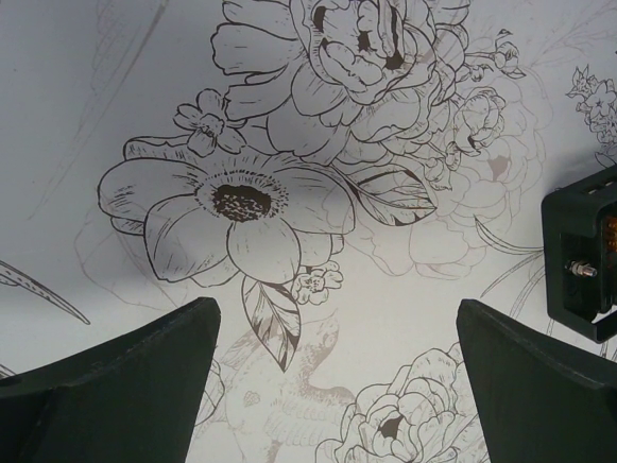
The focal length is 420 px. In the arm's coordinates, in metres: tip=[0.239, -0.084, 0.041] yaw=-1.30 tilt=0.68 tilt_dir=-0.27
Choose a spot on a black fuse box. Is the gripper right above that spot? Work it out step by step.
Black fuse box: at (610, 223)
Where the gripper would land: (292, 272)
Error right in the image: about 0.162 m
Error up in the image: about 0.014 m
Image right, in the arm's axes = (cos(yaw), sin(yaw)) = (cos(-1.30), sin(-1.30)) = (0.267, -0.964)
Image up, in the arm's axes = (-sin(yaw), cos(yaw)) = (0.964, 0.267)
Move = error right * image right + error up * image up = 0.162 * (0.267, -0.964) + 0.014 * (0.964, 0.267) = (0.057, -0.152) m
Target = tip + move = (0.239, -0.084) + (0.057, -0.152) = (0.296, -0.236) m
Length of the move = sqrt(0.057^2 + (-0.152)^2) = 0.162 m
Lined up (within 0.02 m)? 0.162 >= 0.02, so no
